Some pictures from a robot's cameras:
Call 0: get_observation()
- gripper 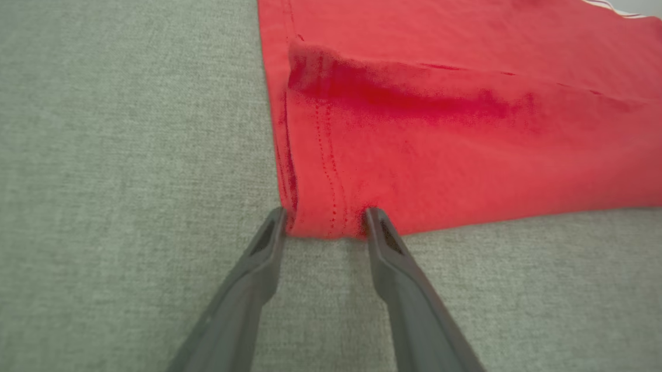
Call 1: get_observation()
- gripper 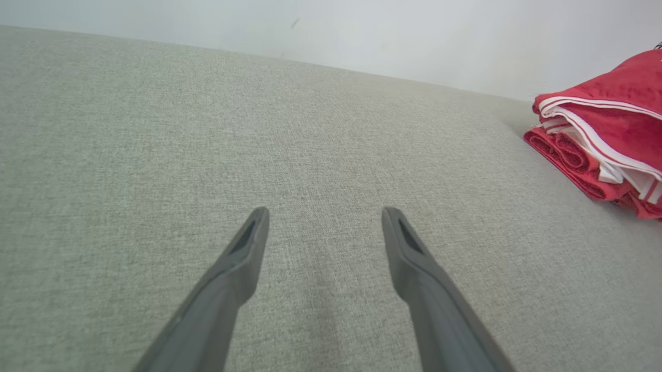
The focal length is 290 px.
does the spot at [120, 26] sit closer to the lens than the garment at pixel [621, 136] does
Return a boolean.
false
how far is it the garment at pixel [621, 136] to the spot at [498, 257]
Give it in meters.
0.260 m
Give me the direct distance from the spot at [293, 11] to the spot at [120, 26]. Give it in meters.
0.267 m
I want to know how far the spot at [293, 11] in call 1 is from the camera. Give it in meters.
0.472 m
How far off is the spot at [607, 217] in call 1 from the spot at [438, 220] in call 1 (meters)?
0.227 m
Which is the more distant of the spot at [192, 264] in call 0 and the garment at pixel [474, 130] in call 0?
the garment at pixel [474, 130] in call 0
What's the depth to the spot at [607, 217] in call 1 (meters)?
0.284 m
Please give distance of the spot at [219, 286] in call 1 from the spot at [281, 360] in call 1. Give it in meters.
0.063 m
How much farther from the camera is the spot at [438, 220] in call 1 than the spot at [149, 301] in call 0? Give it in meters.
0.111 m
